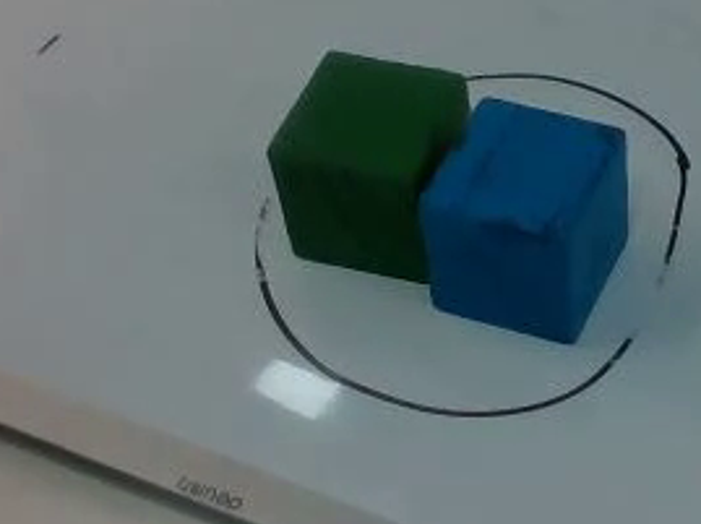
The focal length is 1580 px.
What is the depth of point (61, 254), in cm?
53.0
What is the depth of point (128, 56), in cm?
59.7
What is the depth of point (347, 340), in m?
0.497
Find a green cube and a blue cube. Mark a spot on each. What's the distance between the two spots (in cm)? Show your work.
Green cube: pixel (360, 147), depth ≈ 48.1 cm
Blue cube: pixel (527, 202), depth ≈ 46.0 cm
Difference in the image plane ≈ 5.4 cm
Depth difference = 48.1 − 46.0 = 2.1 cm
Straight-line distance = √(difference in the image plane² + depth difference²) = √(5.4² + 2.1²) = 5.8 cm
